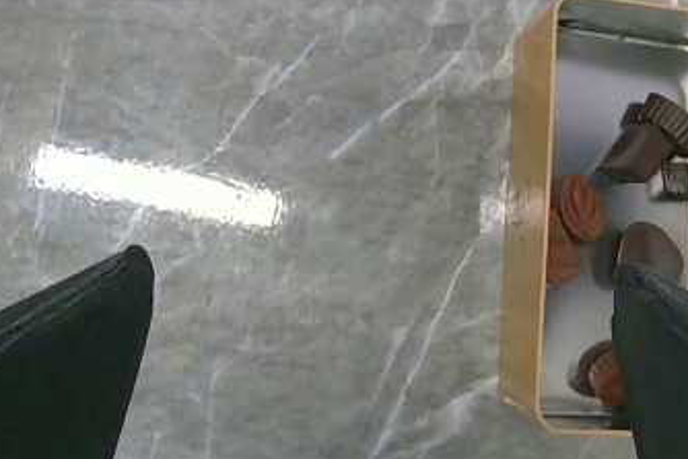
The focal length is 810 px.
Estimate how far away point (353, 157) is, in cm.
37.7
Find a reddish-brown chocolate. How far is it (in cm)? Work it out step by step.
Pixel: (575, 196)
Opposite edges: (565, 176), (597, 240)
Size in the image = √((597 - 565)² + (240 - 176)²) = 72 px
Physical size ≈ 3.4 cm
Depth = focal length × physical size / size in the image = 810 × 3.4 / 72 = 38.2 cm
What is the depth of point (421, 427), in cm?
36.8
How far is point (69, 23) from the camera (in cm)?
35.9
